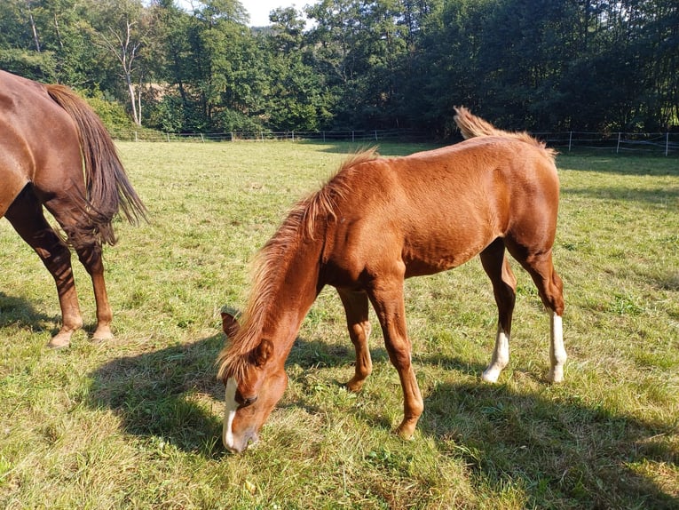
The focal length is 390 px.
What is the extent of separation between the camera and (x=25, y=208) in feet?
11.6

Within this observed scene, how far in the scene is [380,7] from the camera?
148ft

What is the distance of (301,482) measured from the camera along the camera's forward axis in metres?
2.26

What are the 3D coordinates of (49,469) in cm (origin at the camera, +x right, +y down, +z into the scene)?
(-168, 124, 229)

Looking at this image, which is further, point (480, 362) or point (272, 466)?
point (480, 362)

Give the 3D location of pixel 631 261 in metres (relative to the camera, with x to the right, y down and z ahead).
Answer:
(4.17, 0.10, 5.63)

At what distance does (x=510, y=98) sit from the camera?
28375mm

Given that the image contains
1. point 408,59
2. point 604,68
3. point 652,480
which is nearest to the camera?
point 652,480

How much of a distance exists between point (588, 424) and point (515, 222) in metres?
1.47

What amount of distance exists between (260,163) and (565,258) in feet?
50.4

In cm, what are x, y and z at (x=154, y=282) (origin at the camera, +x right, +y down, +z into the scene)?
(-237, 35, 507)

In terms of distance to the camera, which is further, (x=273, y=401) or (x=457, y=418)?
(x=457, y=418)

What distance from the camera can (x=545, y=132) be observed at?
2509 centimetres

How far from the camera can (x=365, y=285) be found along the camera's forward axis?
2457 millimetres

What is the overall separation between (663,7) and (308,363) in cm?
3025

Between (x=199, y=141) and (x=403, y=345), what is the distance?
40.3 m

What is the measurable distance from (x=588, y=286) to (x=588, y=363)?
188 cm

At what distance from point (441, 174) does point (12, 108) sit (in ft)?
11.5

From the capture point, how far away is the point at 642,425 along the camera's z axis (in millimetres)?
2652

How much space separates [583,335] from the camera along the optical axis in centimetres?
381

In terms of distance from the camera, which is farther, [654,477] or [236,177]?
[236,177]

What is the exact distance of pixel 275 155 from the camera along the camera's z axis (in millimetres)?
23021

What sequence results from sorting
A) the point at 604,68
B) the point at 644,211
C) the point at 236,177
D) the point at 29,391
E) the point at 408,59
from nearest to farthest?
the point at 29,391, the point at 644,211, the point at 236,177, the point at 604,68, the point at 408,59
